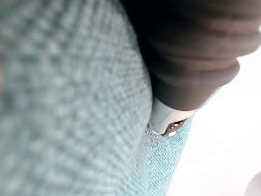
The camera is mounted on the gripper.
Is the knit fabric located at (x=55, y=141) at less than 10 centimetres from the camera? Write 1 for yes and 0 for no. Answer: 1
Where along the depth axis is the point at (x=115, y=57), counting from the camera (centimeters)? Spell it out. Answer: seven centimetres
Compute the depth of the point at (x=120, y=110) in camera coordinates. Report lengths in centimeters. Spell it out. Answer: eight centimetres
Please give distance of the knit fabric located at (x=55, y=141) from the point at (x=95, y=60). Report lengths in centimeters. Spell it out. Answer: three centimetres
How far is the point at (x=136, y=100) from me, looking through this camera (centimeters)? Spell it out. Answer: eight centimetres
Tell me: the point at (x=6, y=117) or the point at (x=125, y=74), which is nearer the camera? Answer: the point at (x=6, y=117)
